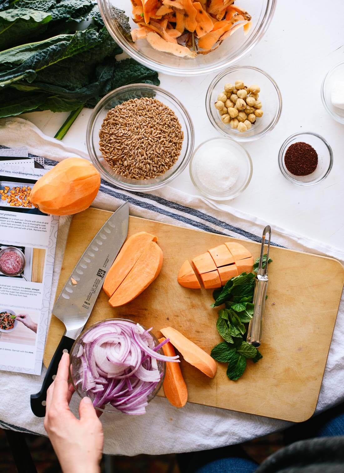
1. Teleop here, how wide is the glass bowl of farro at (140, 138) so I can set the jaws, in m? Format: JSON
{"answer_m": 0.155}
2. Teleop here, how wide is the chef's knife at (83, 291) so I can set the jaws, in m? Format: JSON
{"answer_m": 0.049}
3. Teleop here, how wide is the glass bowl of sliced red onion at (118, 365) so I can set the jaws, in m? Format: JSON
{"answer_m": 0.127}
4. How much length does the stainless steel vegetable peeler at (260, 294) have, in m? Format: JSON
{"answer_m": 0.171}
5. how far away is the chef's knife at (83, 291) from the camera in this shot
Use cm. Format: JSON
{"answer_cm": 74.8}
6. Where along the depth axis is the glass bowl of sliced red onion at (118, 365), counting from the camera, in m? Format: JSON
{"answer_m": 0.682}
